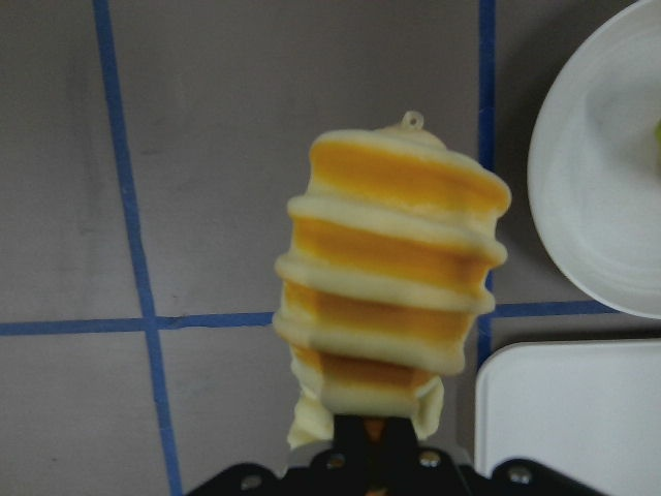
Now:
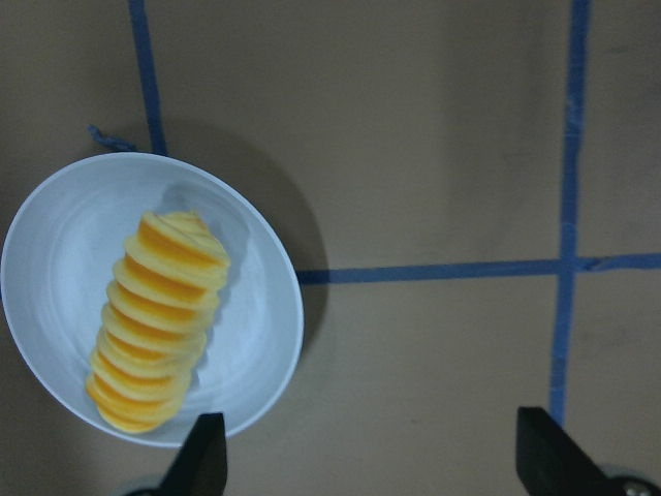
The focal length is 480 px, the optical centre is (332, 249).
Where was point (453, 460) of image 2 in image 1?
[90, 493]
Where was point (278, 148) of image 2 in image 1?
out of view
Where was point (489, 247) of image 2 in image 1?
[82, 308]
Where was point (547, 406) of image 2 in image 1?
[161, 443]
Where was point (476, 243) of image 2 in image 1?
[71, 304]
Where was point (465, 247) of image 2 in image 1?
[62, 308]
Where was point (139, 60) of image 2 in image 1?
out of view
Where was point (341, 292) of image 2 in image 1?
out of view
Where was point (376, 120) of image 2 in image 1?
out of view
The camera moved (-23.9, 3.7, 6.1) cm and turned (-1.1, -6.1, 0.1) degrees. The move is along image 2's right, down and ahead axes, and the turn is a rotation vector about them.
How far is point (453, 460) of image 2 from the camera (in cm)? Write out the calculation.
In image 1: (90, 493)
Lens distortion: small
With the camera's turn undone = (90, 493) rotated by (1.1, 6.1, -0.1) degrees = (153, 471)
Disparity in x = 153 − 453 = -300 px
Pixels from centre = 153 − 332 = -179 px
Depth = (focal length × move right − pixels from centre × move ahead) / disparity = (480 × (-23.9) − (-179) × 6.1) / (-300) = (-11472 − (-1091.9)) / (-300) = -10380.1 / (-300) = 34.6 cm
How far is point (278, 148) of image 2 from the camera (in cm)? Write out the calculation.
In image 1: out of view, so can't triangulate
Depth by eye ≈ 29.7 cm
